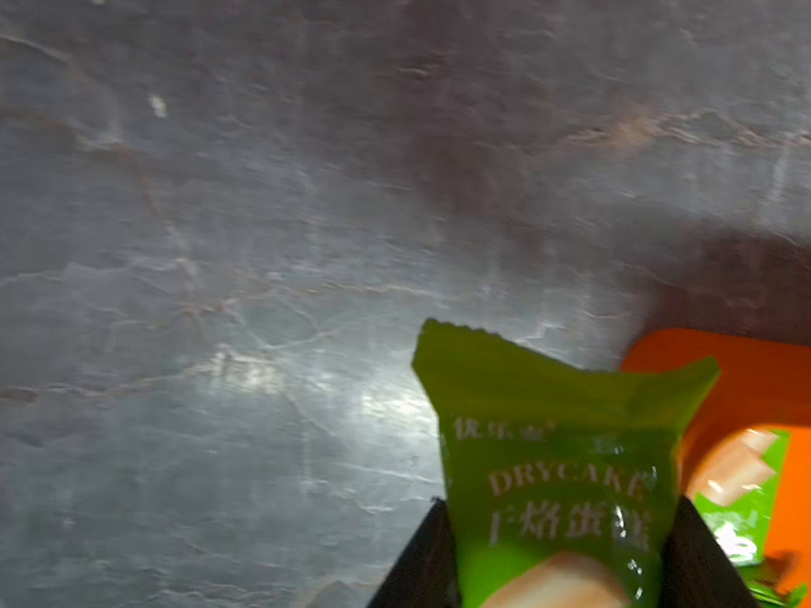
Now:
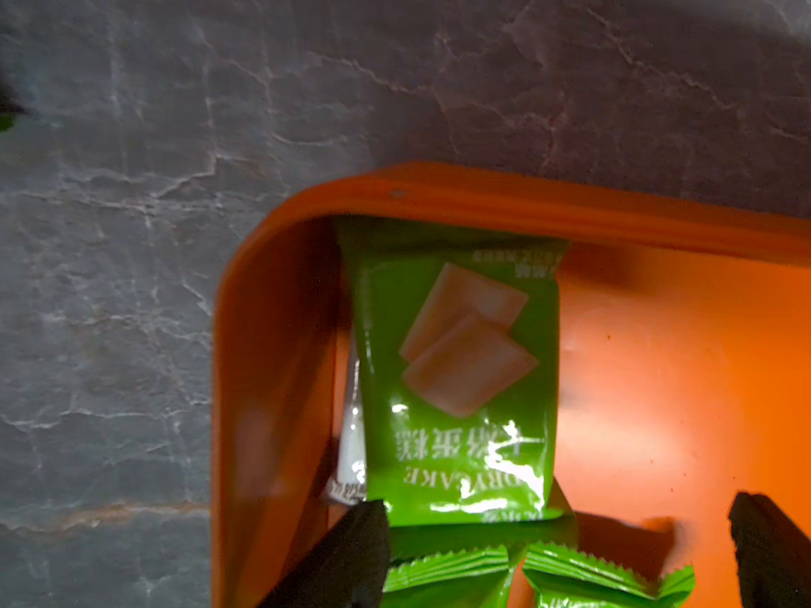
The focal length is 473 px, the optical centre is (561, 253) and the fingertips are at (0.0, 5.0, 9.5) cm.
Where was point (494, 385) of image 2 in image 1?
[749, 485]
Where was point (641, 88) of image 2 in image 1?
[808, 282]
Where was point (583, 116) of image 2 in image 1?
[772, 298]
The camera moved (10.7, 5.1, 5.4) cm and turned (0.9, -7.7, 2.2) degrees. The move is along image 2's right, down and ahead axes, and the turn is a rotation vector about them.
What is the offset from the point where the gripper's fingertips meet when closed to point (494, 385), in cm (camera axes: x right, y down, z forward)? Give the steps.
Match in image 1: (749, 485)
Lens distortion: small
Without the rotation = (749, 485) rotated by (-0.9, 7.7, -2.2) degrees = (839, 501)
Shift in x = 839 - 494 = 345 px
Pixels from centre = 839 - 561 = 278 px
Depth = (focal length · move right - pixels from centre · move ahead) / shift = (473 · 10.7 - 278 · 5.4) / 345 = (5061.1 - 1501.2) / 345 = 3559.9 / 345 = 10.3 cm
Right of the camera ≈ -1.5 cm
Down from the camera ≈ 2.7 cm
From the fingertips = (right, down, depth) - fingertips = (-1.5, 2.7, 10.3) - (0.0, 5.0, 9.5) = (-1.5, -2.3, 0.8) cm
If I closed now, would that point be between the fingertips? no
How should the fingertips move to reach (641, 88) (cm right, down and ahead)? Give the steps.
Match in image 1: (808, 282)
Lens distortion: small
Without the rotation = (808, 282) rotated by (-0.9, 7.7, -2.2) degrees = (897, 281)
Shift in x = 897 - 641 = 256 px
Pixels from centre = 897 - 561 = 336 px
Depth = (focal length · move right - pixels from centre · move ahead) / shift = (473 · 10.7 - 336 · 5.4) / 256 = (5061.1 - 1814.4) / 256 = 3246.7 / 256 = 12.7 cm
Right of the camera ≈ 2.1 cm
Down from the camera ≈ -4.2 cm
From the fingertips = (right, down, depth) - fingertips = (2.1, -4.2, 12.7) - (0.0, 5.0, 9.5) = (2.1, -9.2, 3.2) cm
If I closed now, would that point be between the fingertips? no
